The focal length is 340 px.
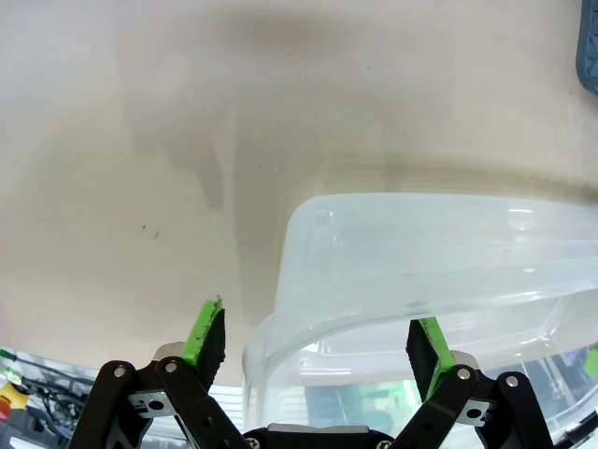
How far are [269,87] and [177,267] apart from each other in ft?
0.380

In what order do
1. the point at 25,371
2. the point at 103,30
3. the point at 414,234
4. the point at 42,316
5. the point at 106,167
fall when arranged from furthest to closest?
the point at 25,371, the point at 42,316, the point at 414,234, the point at 106,167, the point at 103,30

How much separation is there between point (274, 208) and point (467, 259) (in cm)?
12.6

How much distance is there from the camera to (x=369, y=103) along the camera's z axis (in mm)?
150

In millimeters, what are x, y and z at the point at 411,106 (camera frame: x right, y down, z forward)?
(55, -60, 152)

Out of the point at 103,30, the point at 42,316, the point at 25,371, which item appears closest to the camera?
the point at 103,30

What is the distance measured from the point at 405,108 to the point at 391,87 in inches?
0.50

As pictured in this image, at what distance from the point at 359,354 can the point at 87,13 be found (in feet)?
0.883

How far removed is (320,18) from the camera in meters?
0.127

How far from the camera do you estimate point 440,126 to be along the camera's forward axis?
15.8cm

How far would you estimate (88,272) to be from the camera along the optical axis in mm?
189

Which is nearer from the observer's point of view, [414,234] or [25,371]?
[414,234]

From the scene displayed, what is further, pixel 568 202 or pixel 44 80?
pixel 568 202

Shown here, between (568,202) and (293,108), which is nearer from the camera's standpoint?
(293,108)

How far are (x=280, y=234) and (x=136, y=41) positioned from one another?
4.87 inches

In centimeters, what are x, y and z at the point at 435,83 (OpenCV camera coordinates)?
(6.7, -7.1, 14.6)

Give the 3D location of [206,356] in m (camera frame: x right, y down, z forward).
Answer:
(-0.033, 0.045, 0.111)

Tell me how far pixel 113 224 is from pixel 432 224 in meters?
0.182

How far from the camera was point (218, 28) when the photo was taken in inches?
4.96

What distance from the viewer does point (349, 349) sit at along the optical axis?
0.231 metres

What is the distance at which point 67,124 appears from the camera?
0.139m

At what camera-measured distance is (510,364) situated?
0.267 metres

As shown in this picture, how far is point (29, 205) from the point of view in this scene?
15.9 centimetres
